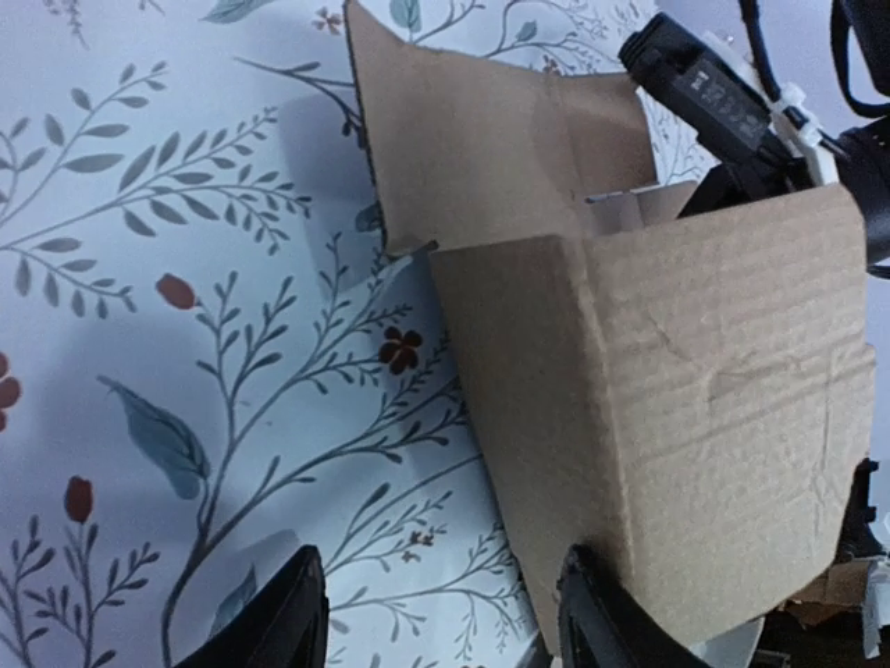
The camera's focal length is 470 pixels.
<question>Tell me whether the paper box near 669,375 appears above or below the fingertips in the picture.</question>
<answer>above</answer>
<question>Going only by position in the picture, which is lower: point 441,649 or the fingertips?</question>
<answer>point 441,649</answer>
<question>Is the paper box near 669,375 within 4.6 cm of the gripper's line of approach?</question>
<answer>no</answer>
